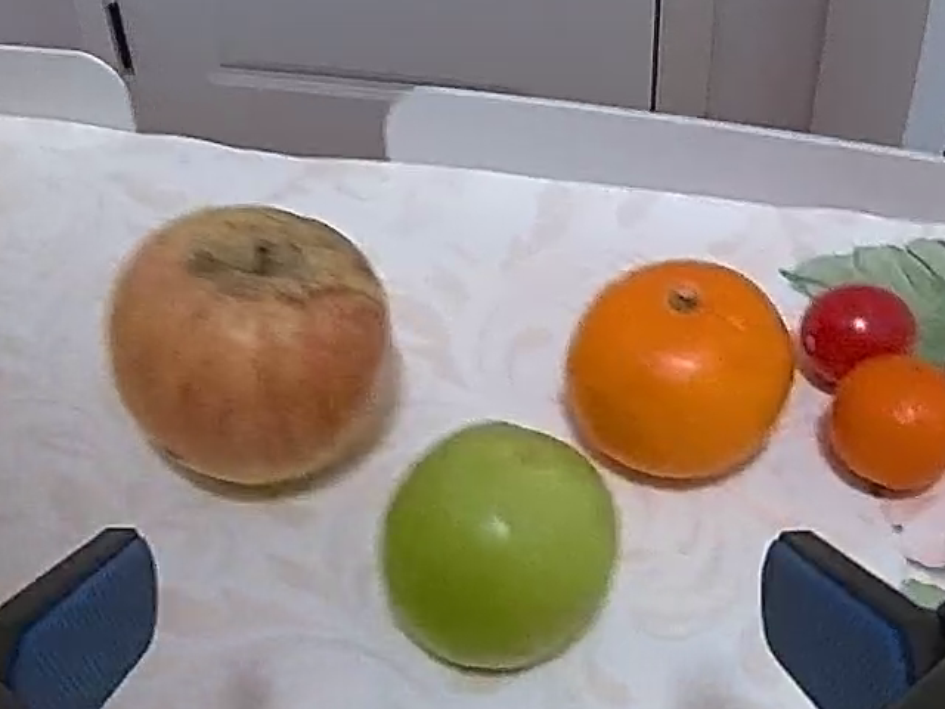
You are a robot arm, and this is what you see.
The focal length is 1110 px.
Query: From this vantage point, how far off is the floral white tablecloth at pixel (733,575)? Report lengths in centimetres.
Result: approx. 26.1 cm
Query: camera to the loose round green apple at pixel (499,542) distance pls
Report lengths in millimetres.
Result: approx. 226 mm
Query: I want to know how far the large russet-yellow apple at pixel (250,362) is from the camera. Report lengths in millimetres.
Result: approx. 250 mm
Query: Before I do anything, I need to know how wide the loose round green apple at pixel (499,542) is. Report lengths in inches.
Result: approx. 2.0 in
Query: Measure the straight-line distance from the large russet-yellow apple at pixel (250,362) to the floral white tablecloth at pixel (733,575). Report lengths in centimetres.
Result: approx. 12.8 cm
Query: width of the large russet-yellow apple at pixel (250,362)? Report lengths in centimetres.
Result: approx. 7.2 cm
